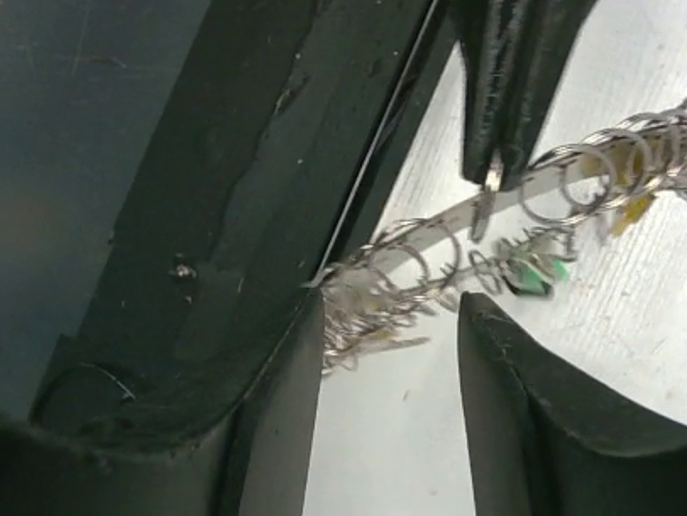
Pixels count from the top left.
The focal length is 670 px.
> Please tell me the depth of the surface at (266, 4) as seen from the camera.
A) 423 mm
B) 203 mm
A
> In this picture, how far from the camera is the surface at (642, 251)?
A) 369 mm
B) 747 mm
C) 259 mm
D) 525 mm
A
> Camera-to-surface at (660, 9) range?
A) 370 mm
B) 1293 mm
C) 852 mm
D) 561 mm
A
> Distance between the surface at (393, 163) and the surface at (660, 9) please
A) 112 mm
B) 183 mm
B
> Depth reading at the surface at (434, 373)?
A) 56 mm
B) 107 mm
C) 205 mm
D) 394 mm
D
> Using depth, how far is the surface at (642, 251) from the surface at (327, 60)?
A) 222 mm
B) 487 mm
A
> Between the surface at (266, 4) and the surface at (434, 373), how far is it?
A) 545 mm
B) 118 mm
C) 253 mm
C
